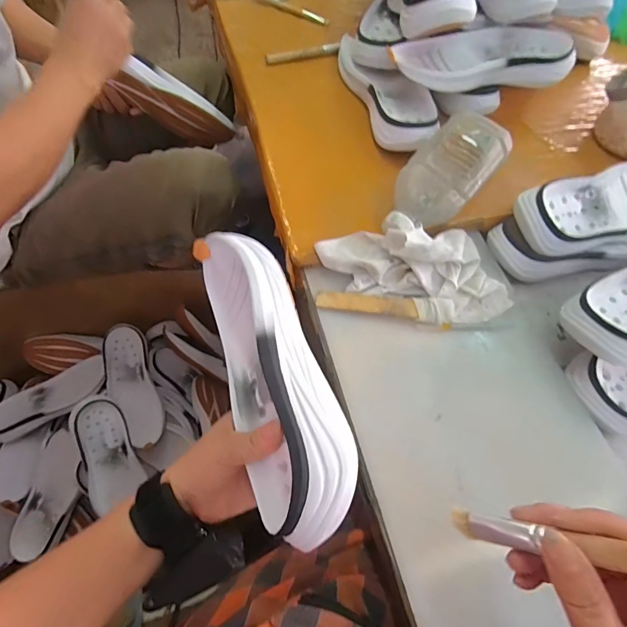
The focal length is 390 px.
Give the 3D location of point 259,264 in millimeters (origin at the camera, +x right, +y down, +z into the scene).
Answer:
(-44, -40, 319)

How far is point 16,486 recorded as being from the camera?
0.85 metres

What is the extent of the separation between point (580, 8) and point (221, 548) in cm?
81.4

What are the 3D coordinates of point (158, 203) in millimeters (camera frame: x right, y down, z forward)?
(-234, -166, 588)

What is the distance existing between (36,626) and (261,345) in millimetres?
236

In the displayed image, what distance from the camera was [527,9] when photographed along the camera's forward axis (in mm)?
565

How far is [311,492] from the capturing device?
9.15 inches

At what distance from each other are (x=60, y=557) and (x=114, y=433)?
1.866ft

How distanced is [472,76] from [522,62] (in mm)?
72

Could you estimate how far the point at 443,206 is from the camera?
1.557 feet

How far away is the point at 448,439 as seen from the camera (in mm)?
405

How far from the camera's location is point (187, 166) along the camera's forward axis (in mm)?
596

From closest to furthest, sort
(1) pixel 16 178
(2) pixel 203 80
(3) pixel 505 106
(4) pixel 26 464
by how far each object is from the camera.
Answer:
(1) pixel 16 178 < (3) pixel 505 106 < (2) pixel 203 80 < (4) pixel 26 464

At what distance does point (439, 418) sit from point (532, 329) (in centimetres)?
17.6

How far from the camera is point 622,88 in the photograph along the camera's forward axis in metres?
0.55

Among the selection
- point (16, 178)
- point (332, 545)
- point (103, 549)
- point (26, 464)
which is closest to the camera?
point (103, 549)

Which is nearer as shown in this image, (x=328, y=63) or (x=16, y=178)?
(x=16, y=178)

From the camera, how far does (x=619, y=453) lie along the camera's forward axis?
412mm

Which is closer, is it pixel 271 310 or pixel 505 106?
pixel 271 310

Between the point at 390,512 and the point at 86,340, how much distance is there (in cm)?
87.4

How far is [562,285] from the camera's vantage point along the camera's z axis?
0.53 metres

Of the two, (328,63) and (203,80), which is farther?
(203,80)

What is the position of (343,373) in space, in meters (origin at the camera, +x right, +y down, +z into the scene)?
(0.034, 0.066, 0.434)
